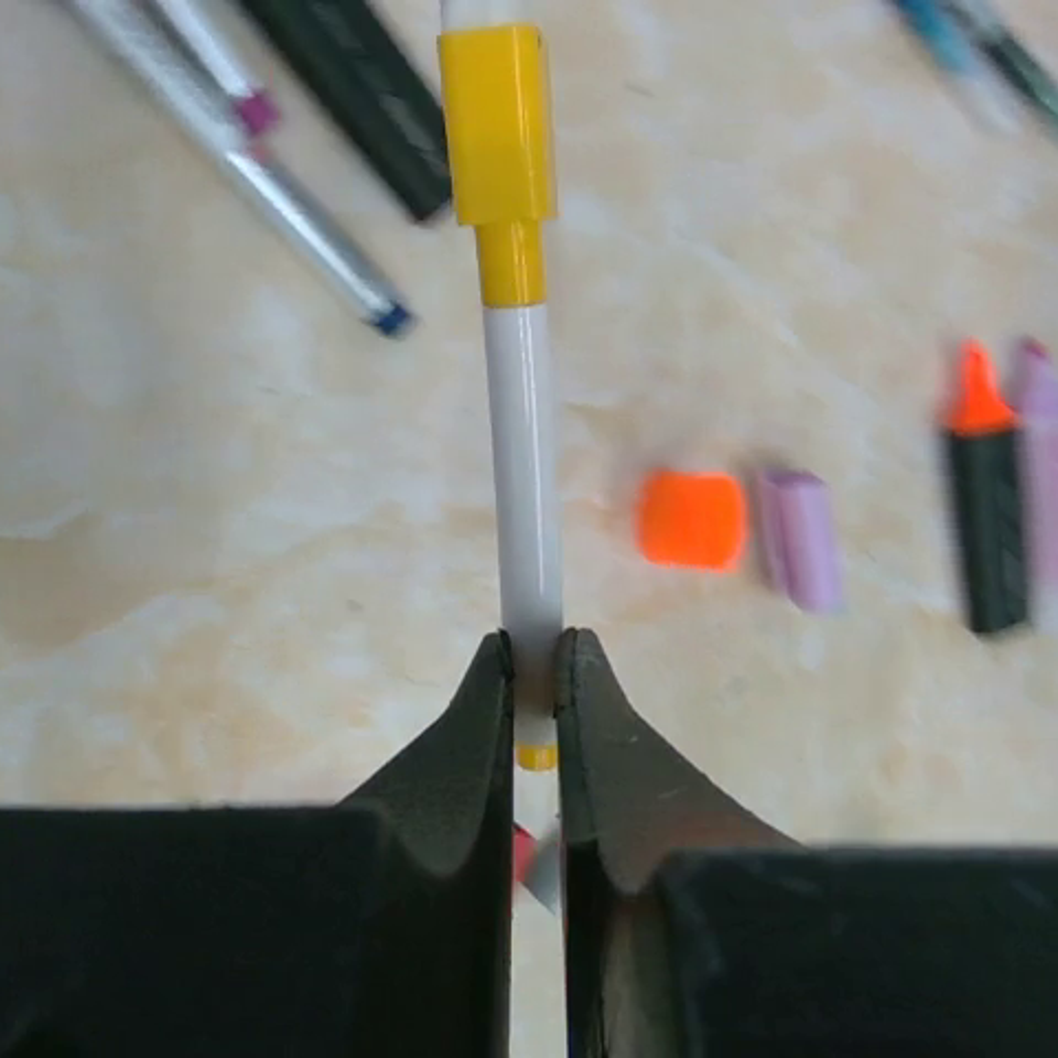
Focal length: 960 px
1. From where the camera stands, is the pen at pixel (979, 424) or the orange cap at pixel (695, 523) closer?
The orange cap.
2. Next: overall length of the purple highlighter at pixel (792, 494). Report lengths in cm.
4.2 centimeters.
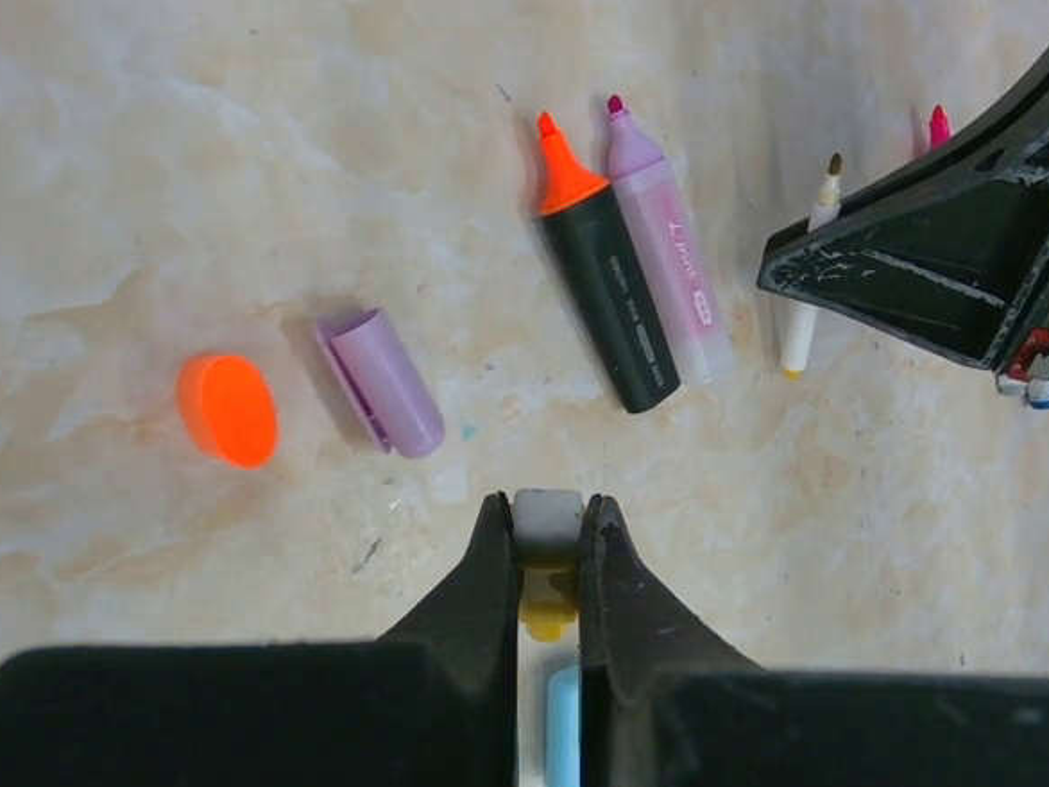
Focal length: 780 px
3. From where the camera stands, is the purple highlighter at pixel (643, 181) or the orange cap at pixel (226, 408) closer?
The orange cap.
